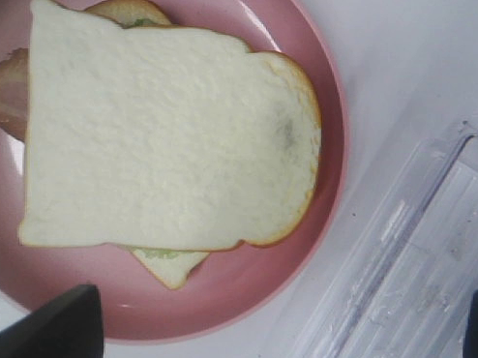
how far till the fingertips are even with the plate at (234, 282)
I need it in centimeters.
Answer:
14.0
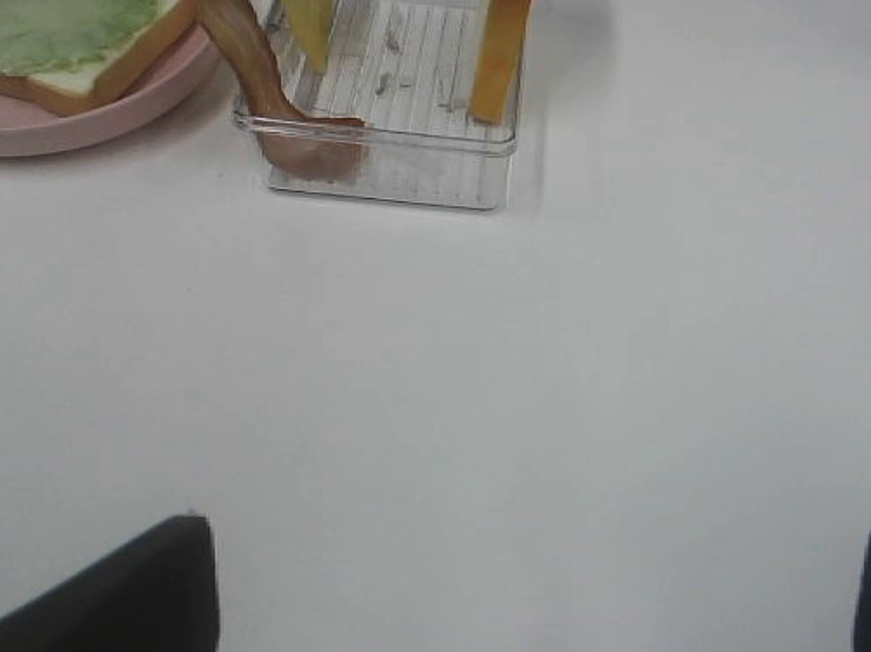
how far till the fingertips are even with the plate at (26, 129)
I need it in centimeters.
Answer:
32.5
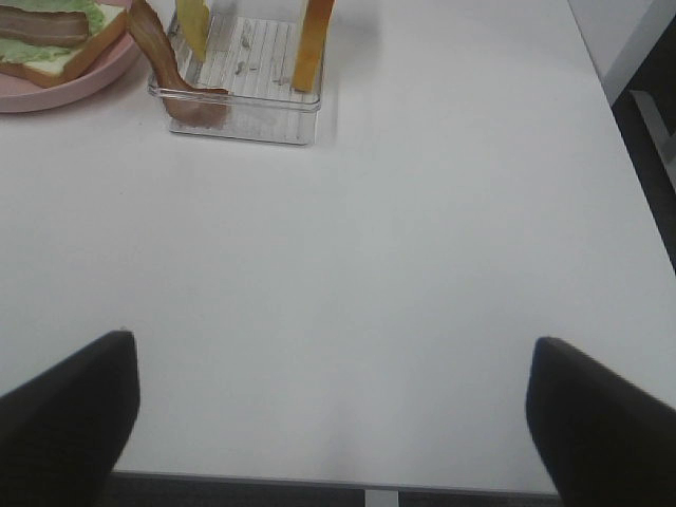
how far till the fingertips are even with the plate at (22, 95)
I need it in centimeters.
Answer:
32.4
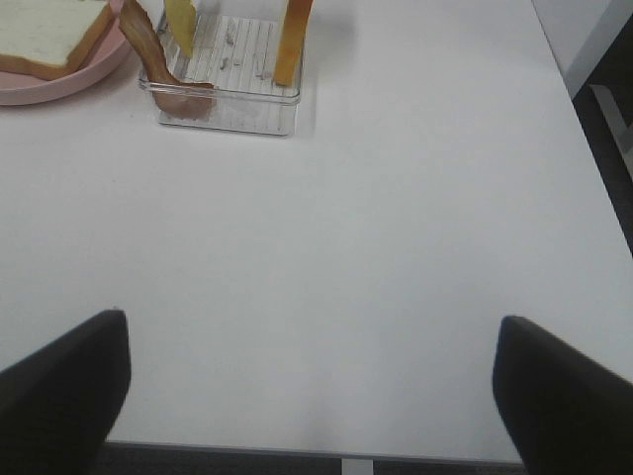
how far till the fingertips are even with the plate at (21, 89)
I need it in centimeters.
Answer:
32.4
